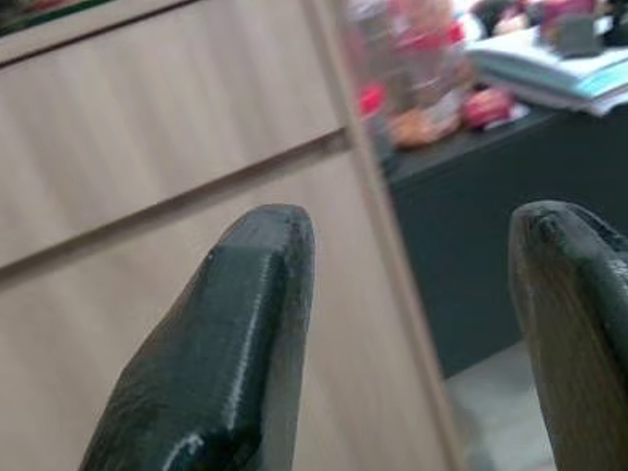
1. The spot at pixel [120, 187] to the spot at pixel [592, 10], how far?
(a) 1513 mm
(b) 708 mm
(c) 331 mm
(b) 708 mm
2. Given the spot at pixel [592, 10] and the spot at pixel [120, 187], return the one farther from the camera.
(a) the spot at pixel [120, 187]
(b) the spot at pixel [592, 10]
(b) the spot at pixel [592, 10]
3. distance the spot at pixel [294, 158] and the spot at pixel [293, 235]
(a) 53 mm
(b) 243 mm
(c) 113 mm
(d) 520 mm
(d) 520 mm
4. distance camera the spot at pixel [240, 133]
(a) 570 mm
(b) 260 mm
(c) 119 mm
(a) 570 mm
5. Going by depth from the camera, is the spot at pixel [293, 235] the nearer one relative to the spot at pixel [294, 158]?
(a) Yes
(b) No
(a) Yes
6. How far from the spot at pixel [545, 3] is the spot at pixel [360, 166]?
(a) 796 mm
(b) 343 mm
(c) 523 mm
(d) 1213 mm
(c) 523 mm
